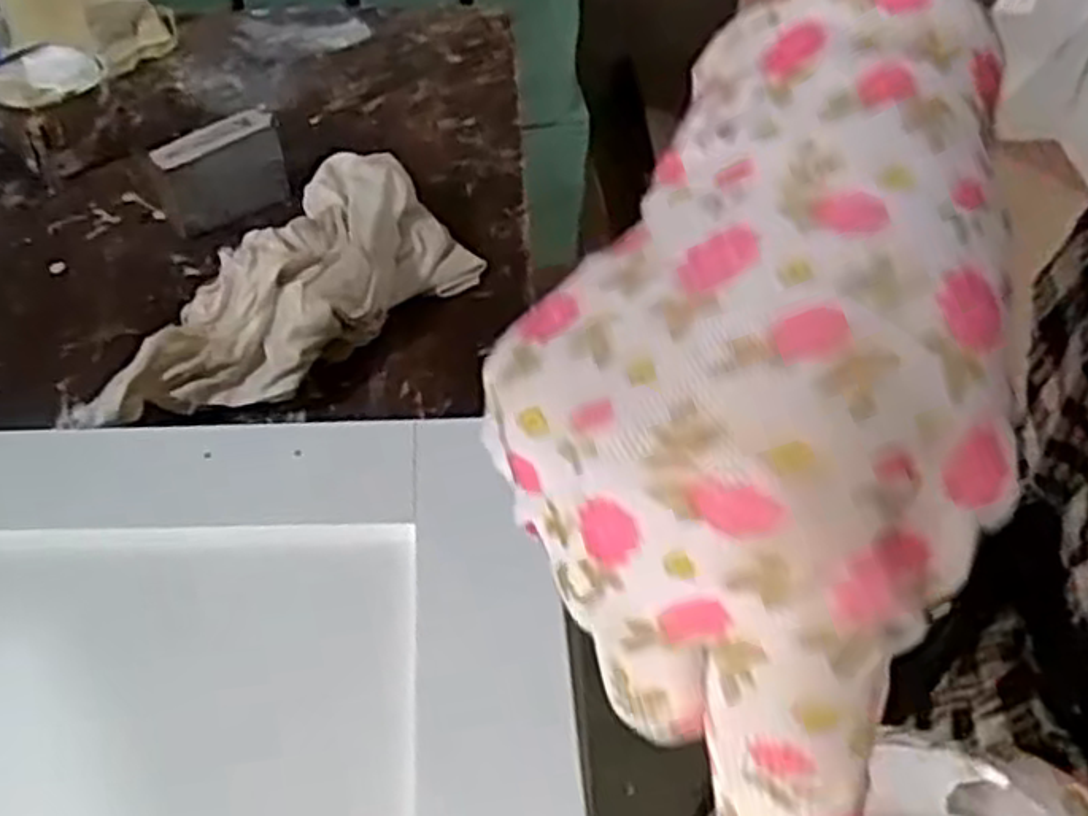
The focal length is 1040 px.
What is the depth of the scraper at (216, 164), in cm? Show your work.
Edges: (158, 197), (282, 149)
Physical span ≈ 7.4 cm
Span in the image = √((282 − 158)² + (197 − 149)²) = 133 px
Depth = focal length × physical span / span in the image = 1040 × 7.4 / 133 = 57.9 cm
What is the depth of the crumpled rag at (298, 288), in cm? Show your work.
Edges: (70, 428), (390, 154)
Physical span ≈ 20.1 cm
Span in the image = √((390 − 70)² + (428 − 154)²) = 421 px
Depth = focal length × physical span / span in the image = 1040 × 20.1 / 421 = 49.7 cm
